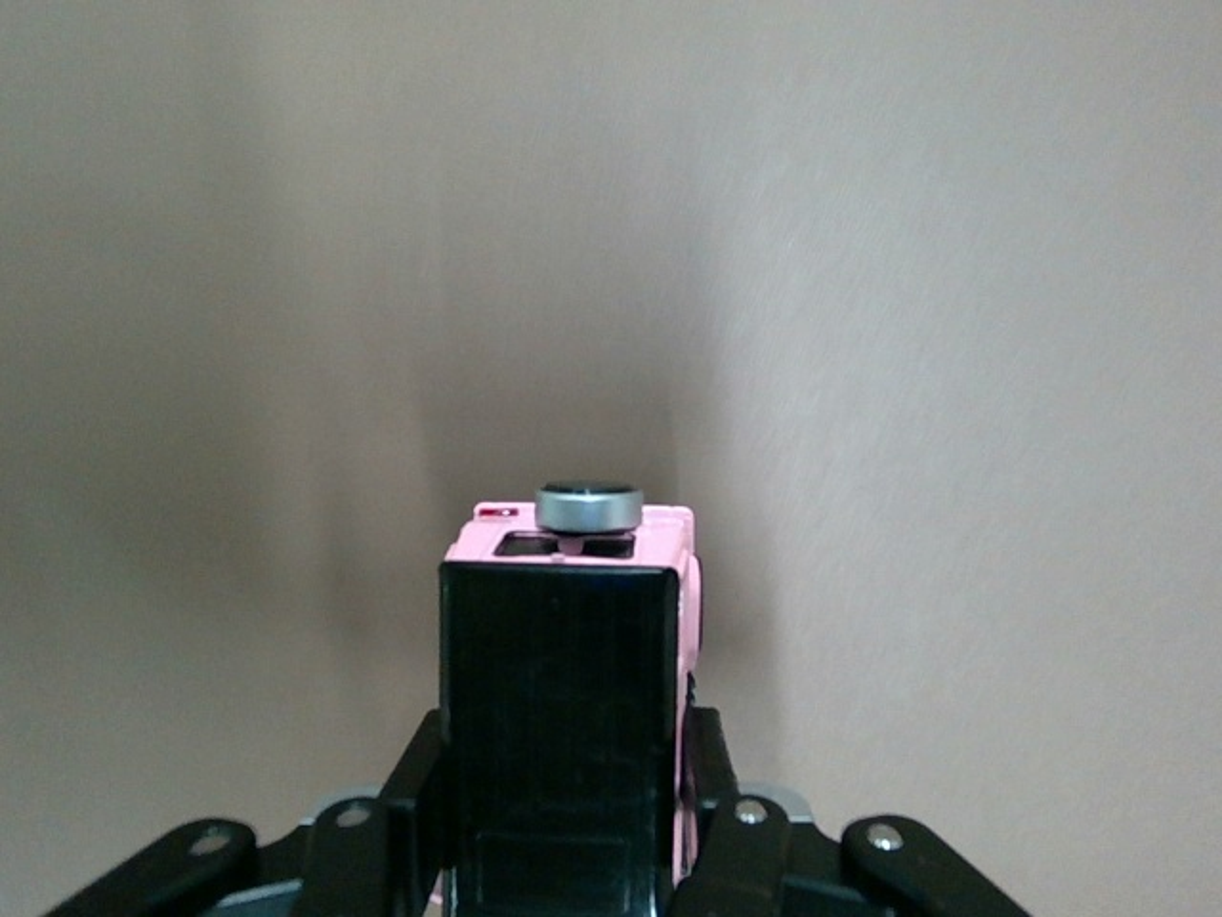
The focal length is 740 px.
Q: Okay, and how long is the round silver disc near (583, 507) (cm)?
A: About 1.9 centimetres, I think.
